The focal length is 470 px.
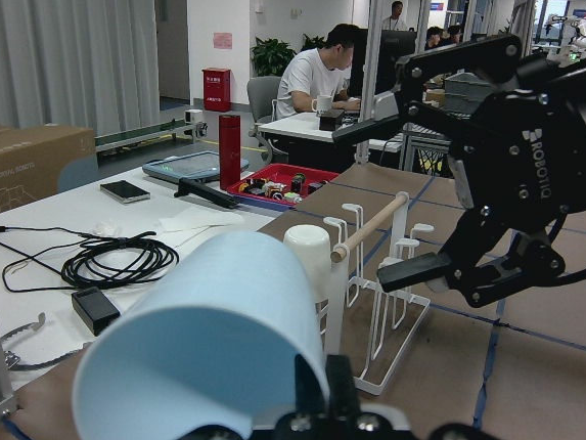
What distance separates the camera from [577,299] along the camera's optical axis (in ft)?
2.62

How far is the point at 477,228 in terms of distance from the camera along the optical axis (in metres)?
0.27

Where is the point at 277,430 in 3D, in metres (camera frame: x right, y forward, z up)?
(-0.004, 0.112, -0.050)

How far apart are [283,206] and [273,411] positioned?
1135 millimetres

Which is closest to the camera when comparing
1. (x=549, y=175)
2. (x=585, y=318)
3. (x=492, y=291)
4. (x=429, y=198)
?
(x=549, y=175)

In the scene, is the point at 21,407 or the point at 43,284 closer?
the point at 21,407

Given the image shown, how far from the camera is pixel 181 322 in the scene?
0.19 meters

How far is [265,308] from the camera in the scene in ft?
0.45

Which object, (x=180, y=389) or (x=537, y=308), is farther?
(x=537, y=308)

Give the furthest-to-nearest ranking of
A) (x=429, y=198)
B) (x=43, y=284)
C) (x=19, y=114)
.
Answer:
(x=19, y=114), (x=429, y=198), (x=43, y=284)

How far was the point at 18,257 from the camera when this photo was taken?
100.1 centimetres

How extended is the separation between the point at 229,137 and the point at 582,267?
0.93 meters

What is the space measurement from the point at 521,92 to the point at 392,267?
12.4 cm

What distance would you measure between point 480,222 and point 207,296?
7.34 inches

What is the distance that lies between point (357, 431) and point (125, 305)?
0.81 m

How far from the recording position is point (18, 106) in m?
3.52

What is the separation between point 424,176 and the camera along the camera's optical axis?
139.2cm

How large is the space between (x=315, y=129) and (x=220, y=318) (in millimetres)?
2128

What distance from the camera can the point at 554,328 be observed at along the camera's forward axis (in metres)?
0.72

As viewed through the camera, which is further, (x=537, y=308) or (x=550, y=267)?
(x=537, y=308)

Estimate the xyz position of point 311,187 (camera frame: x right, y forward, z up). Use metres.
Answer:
(0.054, 1.395, 0.095)

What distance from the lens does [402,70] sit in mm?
244

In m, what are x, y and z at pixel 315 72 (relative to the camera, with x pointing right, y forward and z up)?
(0.126, 2.656, 0.831)
